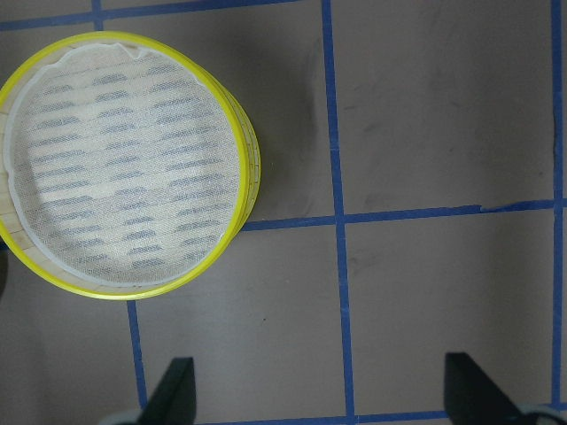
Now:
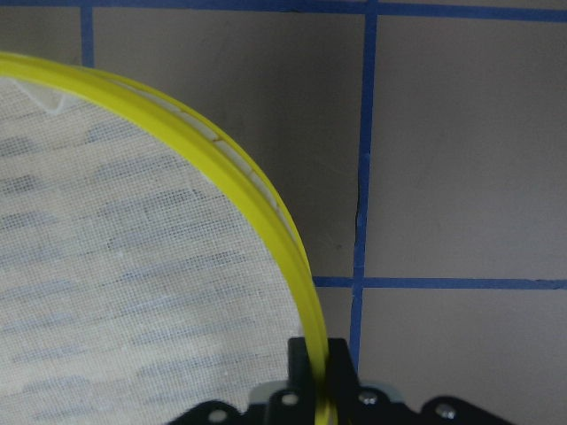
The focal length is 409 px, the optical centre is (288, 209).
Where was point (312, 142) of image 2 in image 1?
[512, 86]
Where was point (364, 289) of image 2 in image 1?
[564, 209]
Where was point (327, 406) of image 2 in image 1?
moved
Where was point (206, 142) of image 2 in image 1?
moved
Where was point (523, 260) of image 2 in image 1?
out of view
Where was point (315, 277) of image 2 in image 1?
[519, 201]
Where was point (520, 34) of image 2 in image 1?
out of view
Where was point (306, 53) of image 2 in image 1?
[504, 14]
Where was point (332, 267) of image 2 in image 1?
[535, 192]
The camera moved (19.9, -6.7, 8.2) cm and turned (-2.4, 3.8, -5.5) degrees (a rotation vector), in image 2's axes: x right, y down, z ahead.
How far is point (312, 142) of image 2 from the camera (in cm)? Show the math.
Same point in image 1: (512, 86)
Lens distortion: small
Without the rotation = (512, 86) rotated by (2.4, -3.8, 5.5) degrees = (492, 92)
Parallax in x = 492 - 312 = 180 px
Pixels from centre = 492 - 288 = 204 px
Depth = (focal length · move right - pixels from centre · move ahead) / parallax = (409 · 19.9 - 204 · 8.2) / 180 = (8139.1 - 1672.8) / 180 = 6466.3 / 180 = 35.9 cm
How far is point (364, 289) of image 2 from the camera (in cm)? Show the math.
Same point in image 1: (564, 209)
Lens distortion: small
Without the rotation = (564, 209) rotated by (2.4, -3.8, 5.5) degrees = (526, 216)
Parallax in x = 526 - 364 = 162 px
Pixels from centre = 526 - 288 = 238 px
Depth = (focal length · move right - pixels from centre · move ahead) / parallax = (409 · 19.9 - 238 · 8.2) / 162 = (8139.1 - 1951.6) / 162 = 6187.5 / 162 = 38.2 cm
